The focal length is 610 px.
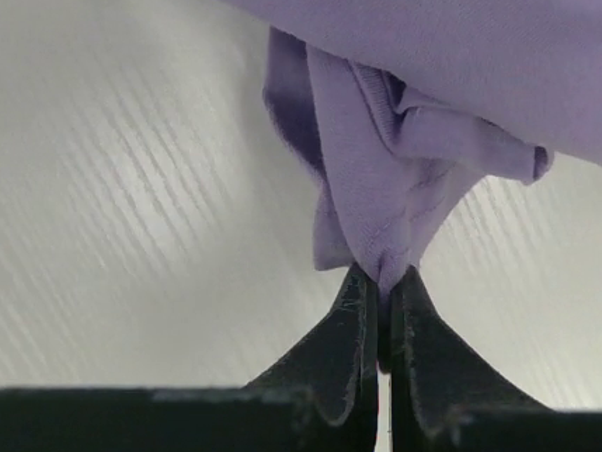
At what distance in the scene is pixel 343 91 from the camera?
15.3 cm

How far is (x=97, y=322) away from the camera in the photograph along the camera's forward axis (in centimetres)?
20.0

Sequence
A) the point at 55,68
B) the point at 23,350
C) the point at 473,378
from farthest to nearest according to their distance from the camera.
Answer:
the point at 23,350 → the point at 55,68 → the point at 473,378

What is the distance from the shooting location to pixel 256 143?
189mm

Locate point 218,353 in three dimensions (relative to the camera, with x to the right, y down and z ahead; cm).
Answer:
(-2.6, 4.1, 20.6)

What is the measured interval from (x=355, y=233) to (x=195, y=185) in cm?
6.6

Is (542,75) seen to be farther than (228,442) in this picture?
Yes

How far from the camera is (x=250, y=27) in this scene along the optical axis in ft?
0.590

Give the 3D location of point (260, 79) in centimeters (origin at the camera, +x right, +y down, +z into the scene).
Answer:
(-1.2, -4.4, 18.4)

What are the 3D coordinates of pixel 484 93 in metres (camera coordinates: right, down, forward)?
(0.044, -0.032, 0.141)

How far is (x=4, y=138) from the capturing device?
184 millimetres

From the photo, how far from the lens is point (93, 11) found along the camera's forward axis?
0.177 m

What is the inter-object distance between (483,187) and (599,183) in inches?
1.71

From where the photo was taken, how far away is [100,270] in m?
0.196

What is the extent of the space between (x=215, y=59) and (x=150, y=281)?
0.233 feet

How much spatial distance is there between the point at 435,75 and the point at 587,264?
0.356ft

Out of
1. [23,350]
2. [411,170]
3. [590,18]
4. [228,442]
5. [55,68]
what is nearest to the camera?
[228,442]

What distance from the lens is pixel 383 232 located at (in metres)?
0.145

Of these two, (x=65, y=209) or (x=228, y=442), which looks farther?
(x=65, y=209)

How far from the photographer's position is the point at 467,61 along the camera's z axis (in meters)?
0.138

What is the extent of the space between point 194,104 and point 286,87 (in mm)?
28

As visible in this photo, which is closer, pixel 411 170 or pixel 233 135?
pixel 411 170

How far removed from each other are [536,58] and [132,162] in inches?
4.68
